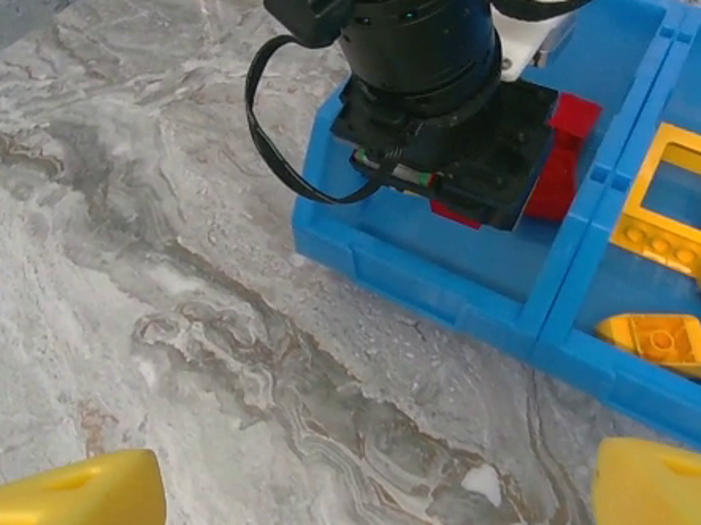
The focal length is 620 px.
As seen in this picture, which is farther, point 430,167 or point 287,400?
point 287,400

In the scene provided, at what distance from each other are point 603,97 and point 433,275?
21.2 cm

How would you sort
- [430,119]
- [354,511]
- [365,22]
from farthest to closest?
[354,511]
[430,119]
[365,22]

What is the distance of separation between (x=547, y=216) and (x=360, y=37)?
0.816 ft

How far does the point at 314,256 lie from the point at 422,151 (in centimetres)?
13.2

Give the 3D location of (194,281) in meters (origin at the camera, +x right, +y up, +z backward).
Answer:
(-0.101, -0.012, -0.406)

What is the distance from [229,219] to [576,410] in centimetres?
25.6

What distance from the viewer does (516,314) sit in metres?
0.318

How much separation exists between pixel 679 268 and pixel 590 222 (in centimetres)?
14.6

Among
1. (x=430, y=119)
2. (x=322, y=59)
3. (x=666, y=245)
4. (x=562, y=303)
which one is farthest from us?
(x=322, y=59)

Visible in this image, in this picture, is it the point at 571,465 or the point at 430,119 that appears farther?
the point at 571,465

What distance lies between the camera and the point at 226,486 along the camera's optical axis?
332mm

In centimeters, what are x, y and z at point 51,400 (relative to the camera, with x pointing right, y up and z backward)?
(-17.2, -7.9, -36.3)

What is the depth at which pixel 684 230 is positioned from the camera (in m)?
0.372

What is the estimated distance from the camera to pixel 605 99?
0.436 metres

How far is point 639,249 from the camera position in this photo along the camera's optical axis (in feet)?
1.303

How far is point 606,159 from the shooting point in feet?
0.996

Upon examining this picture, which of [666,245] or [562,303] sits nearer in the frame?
[562,303]

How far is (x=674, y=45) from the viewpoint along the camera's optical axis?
355 mm

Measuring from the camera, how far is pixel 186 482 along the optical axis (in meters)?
0.334

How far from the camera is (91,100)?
51.0 centimetres

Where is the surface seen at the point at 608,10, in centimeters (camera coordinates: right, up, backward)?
(16.9, 16.6, -39.3)

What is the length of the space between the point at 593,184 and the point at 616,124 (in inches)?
1.86
